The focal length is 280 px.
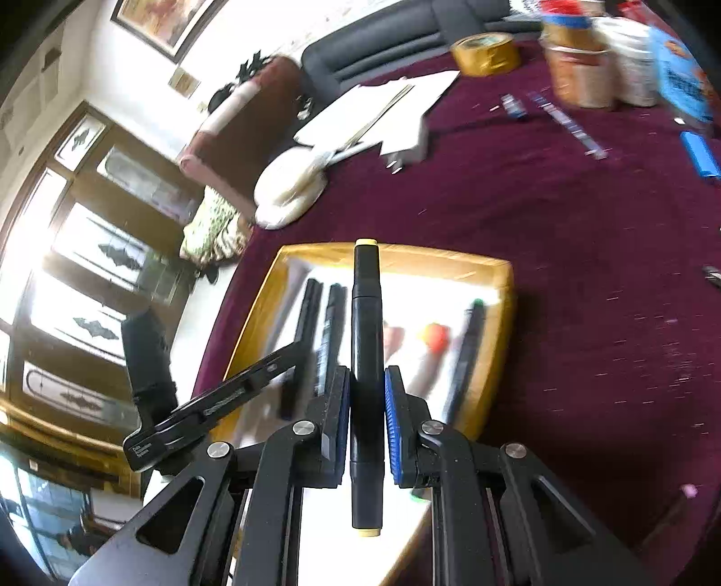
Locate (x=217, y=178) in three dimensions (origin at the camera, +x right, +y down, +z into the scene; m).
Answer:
(-0.681, -0.602, 1.081)

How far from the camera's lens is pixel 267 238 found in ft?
1.297

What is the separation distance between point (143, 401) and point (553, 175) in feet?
1.216

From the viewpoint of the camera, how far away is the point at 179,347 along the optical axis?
2.401 metres

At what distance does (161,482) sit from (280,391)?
0.149 metres

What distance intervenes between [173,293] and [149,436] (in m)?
3.141

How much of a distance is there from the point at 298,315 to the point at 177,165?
11.128 feet

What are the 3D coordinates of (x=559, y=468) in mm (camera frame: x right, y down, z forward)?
(121, 100, 116)

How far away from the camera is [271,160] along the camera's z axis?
1.208m

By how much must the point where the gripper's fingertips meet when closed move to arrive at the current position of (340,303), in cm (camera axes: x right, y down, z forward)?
(-2.0, -3.9, 11.8)

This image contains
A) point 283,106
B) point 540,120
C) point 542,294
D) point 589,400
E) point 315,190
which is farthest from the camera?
point 283,106

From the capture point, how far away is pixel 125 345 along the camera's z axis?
0.453ft

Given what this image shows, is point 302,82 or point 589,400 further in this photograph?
point 302,82

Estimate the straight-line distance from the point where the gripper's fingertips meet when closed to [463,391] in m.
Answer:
0.072

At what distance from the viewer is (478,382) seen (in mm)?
134

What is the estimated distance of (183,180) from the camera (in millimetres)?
2480

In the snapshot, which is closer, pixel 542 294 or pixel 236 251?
pixel 542 294

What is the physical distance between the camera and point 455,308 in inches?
7.61

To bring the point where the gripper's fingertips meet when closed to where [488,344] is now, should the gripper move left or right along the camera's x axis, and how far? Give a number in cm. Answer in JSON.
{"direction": "right", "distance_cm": 6.7}

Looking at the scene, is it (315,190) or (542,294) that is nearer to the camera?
(542,294)

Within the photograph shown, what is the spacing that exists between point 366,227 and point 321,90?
4.743ft

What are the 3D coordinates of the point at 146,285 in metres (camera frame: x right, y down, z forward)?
(-2.296, -0.222, 2.295)

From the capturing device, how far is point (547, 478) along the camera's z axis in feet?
0.157

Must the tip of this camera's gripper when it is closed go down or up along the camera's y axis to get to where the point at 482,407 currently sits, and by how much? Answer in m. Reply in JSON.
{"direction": "down", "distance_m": 0.020}

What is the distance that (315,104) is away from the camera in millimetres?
1256

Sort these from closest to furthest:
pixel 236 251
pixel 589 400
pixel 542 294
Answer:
1. pixel 589 400
2. pixel 542 294
3. pixel 236 251

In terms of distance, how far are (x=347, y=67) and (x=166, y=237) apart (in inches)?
99.90
